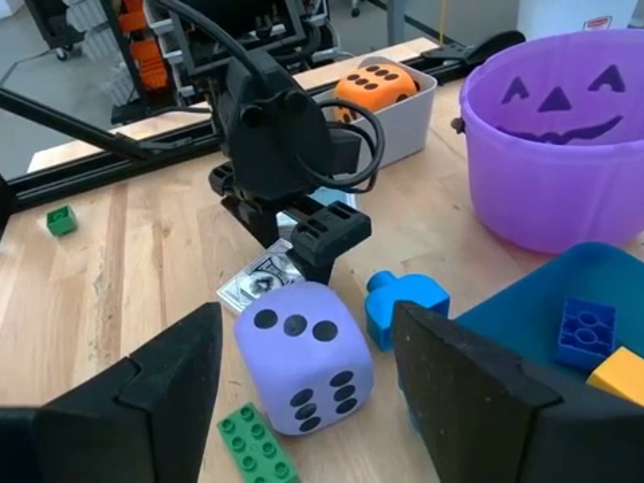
To drop the blue brick at (588, 326) out of the shot soonest, which way should the camera pan, left or right? Answer in JSON. -> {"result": "left"}
Which side border of the image, right or left, has less space between it and the yellow brick at (627, 376)? Answer in JSON. -> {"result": "right"}
